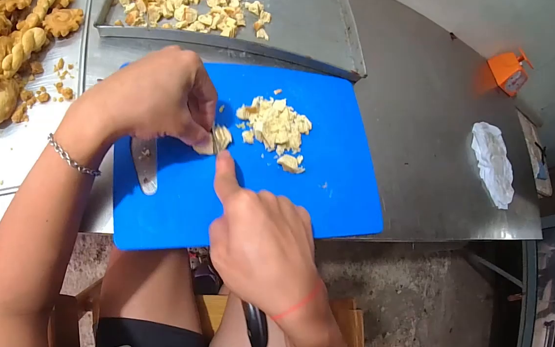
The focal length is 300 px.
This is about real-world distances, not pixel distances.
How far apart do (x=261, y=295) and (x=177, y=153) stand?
18.7 centimetres

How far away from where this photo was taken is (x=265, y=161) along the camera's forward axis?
364 millimetres

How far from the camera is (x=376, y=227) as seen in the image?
1.298ft

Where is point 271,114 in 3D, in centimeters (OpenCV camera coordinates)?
(-0.6, -7.4, 37.9)

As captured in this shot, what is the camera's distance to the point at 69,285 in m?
0.81

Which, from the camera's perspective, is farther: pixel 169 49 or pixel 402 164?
pixel 402 164

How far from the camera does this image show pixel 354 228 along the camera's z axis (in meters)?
0.38

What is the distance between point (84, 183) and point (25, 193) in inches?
2.27

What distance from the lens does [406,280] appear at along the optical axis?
1405 millimetres

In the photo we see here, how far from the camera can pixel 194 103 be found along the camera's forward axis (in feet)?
1.01

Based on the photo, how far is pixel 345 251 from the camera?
4.242 ft

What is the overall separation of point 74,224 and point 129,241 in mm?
62

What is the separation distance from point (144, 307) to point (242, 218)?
30.5cm

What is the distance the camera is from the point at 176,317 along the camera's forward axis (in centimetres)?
43.9

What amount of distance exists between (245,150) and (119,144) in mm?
147

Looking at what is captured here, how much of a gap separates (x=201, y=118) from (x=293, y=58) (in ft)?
0.64

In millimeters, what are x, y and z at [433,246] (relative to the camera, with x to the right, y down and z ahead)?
(912, 365, 1527)

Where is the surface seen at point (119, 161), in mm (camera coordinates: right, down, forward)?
(-171, -18, 300)

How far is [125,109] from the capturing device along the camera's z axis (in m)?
0.22
